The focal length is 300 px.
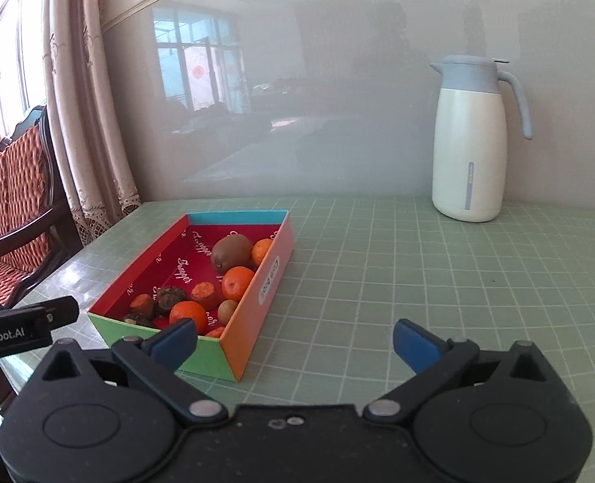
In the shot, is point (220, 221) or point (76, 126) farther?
point (76, 126)

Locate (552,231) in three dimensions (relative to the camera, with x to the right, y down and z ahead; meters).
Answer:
(0.414, -0.020, 0.363)

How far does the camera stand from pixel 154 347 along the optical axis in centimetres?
9.1

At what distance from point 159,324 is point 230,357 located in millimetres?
126

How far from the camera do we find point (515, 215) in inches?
16.72

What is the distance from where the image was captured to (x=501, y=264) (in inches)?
12.73

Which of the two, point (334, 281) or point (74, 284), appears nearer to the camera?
point (334, 281)

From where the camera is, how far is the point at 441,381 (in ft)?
0.208

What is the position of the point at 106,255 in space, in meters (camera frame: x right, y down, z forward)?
(-0.346, 0.023, 0.474)

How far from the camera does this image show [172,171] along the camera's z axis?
0.694 m

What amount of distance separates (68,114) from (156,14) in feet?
1.037

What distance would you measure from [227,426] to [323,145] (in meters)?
0.565

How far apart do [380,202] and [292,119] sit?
231mm

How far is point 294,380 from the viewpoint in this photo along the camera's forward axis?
0.232m

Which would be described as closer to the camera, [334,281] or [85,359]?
[85,359]

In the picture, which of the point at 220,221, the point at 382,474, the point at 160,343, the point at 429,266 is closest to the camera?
the point at 382,474

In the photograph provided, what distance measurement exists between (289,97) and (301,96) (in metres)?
0.023

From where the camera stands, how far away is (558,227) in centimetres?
37.0

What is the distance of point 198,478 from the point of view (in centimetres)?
3.6

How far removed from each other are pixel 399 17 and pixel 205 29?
39.1 centimetres

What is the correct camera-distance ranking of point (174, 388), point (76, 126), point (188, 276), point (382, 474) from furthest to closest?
point (76, 126) → point (188, 276) → point (174, 388) → point (382, 474)

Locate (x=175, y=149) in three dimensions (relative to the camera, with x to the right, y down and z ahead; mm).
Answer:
(-290, -222, 663)

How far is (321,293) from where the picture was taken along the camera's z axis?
33.3cm
